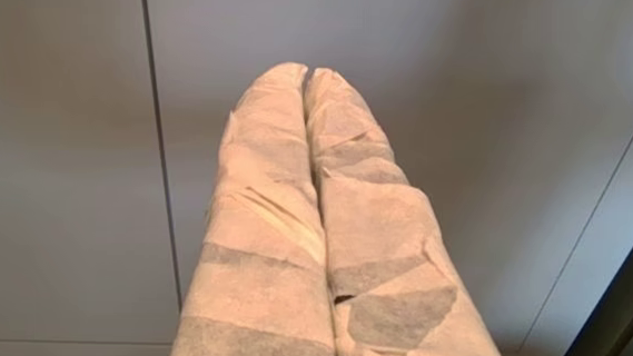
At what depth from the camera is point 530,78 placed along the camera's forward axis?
2.235ft

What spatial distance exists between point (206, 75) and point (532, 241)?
17.52 inches

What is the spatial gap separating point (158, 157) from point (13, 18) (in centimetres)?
20.6

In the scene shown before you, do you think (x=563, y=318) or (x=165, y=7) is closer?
(x=165, y=7)

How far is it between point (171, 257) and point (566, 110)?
45.8 cm

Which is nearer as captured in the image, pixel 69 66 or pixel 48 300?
pixel 69 66

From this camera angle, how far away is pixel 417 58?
652mm

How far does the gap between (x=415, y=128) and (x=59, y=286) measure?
1.596 ft

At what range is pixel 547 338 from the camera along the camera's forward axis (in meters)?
1.057

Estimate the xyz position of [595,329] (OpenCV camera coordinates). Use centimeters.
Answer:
(37.2, 20.4, 106.0)

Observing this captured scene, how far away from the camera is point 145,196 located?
772mm

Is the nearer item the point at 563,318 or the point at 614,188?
the point at 614,188

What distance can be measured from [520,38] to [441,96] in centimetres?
8.7

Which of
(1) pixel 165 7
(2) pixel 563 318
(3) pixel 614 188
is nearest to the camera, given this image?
(1) pixel 165 7

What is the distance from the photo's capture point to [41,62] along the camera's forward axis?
2.032ft

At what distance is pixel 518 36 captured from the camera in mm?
641

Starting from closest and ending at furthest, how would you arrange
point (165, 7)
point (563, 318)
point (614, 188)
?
1. point (165, 7)
2. point (614, 188)
3. point (563, 318)

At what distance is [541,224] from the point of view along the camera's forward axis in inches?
33.56

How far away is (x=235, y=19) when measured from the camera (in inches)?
23.77

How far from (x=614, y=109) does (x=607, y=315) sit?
0.404 m

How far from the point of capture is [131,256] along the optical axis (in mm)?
854

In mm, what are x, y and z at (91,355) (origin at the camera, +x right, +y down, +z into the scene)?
(-325, 251, 1031)

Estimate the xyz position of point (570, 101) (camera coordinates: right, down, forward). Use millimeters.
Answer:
(231, -73, 708)
